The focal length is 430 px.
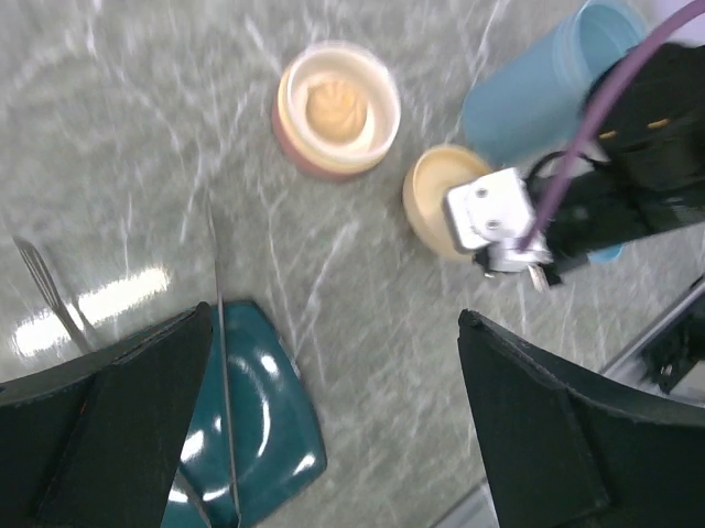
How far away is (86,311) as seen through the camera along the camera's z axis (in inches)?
13.49

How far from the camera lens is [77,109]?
1.162 feet

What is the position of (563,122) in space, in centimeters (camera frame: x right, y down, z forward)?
(20.4, -13.9, 41.1)

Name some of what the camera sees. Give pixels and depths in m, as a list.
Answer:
- lid (431,197): 0.424 m
- pale beige food ball (335,108): 0.388 m

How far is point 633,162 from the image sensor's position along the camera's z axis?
0.739 feet

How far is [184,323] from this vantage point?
126mm

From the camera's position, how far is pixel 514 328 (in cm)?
50.4

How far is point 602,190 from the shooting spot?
27.6 centimetres

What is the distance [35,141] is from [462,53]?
45.2cm

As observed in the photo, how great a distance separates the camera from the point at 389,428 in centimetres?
43.2

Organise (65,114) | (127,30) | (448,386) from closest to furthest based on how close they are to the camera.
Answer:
(65,114) → (127,30) → (448,386)

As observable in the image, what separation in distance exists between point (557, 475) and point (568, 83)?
0.392 meters

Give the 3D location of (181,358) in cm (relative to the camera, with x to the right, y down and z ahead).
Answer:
(-4.9, 2.6, 12.3)

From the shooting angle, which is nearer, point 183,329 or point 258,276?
point 183,329

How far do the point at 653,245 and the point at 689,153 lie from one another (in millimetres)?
480

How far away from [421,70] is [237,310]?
340mm

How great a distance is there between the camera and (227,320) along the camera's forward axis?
0.361m
